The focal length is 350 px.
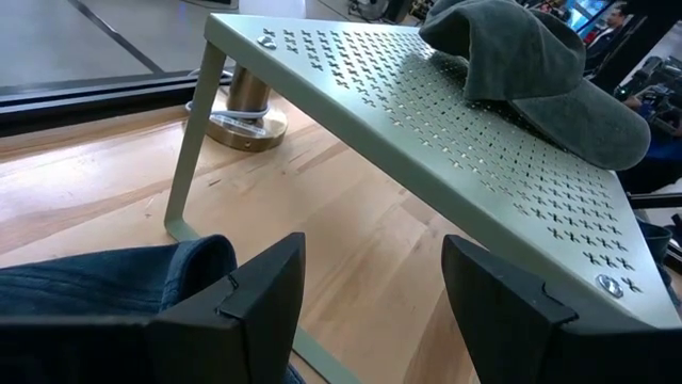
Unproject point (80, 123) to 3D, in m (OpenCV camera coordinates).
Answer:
(-0.220, -0.060, 0.285)

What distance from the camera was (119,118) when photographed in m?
0.308

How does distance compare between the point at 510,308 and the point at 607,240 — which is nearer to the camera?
the point at 510,308

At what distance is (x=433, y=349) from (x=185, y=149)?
230 millimetres

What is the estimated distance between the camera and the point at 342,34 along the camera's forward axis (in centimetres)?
22.7

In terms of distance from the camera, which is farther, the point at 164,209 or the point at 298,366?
the point at 164,209

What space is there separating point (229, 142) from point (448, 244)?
29.2 cm

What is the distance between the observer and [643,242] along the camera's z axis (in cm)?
17.9

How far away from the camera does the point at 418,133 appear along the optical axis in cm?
16.2

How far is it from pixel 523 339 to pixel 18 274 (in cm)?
21.6

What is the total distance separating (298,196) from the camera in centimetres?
33.6

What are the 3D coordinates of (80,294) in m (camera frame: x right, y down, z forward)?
(-0.133, 0.051, 0.173)

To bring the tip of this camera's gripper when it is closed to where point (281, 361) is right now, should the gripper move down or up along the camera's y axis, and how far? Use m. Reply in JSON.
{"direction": "down", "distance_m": 0.020}

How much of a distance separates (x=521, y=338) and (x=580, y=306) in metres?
0.012

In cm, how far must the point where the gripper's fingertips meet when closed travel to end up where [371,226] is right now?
23.7

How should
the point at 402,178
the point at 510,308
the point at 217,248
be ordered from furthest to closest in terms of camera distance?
the point at 217,248
the point at 402,178
the point at 510,308

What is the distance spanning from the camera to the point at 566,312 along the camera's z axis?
0.061m

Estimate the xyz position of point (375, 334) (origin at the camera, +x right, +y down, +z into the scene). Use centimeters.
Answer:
(2.4, 10.4, 25.7)

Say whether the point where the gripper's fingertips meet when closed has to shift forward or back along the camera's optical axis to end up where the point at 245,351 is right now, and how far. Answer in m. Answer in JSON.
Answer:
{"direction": "back", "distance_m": 0.052}

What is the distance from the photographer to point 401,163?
14.4cm

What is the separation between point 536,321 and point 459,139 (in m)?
0.130

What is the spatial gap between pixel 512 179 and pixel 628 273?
61 mm

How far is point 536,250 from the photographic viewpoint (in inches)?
5.17

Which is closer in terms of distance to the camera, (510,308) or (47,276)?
(510,308)

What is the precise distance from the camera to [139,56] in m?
1.674

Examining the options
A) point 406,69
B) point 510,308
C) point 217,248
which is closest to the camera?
point 510,308

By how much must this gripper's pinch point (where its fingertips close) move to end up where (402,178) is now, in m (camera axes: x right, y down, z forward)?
(0.015, -0.026, 0.037)
